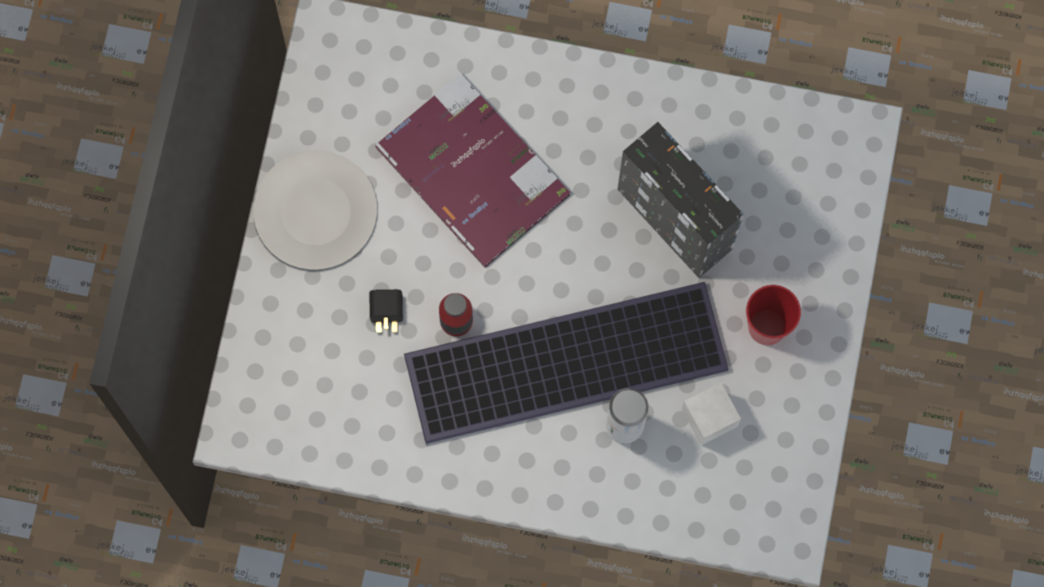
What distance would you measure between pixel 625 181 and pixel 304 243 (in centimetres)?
46.0

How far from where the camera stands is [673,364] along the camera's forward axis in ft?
12.746

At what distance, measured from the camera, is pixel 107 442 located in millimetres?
4489

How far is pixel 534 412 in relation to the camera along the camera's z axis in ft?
12.702

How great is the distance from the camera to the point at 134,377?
3550mm

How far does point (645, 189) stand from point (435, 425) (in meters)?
0.436

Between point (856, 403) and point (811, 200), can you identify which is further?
point (856, 403)

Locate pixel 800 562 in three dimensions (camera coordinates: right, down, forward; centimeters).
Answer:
(38.3, 36.9, 383.9)

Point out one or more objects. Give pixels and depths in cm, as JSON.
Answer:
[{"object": "book", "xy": [472, 170], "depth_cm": 395.0}, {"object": "cup", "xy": [771, 314], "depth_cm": 391.6}]

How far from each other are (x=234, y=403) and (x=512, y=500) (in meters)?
0.410

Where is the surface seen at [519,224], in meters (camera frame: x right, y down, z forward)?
(-0.003, -0.097, 3.932)

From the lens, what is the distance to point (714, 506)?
3.856 metres

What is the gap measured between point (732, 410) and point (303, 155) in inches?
27.84

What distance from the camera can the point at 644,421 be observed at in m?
3.785

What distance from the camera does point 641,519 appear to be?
12.636 ft

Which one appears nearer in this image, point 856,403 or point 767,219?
point 767,219

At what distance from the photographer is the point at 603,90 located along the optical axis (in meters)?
3.995
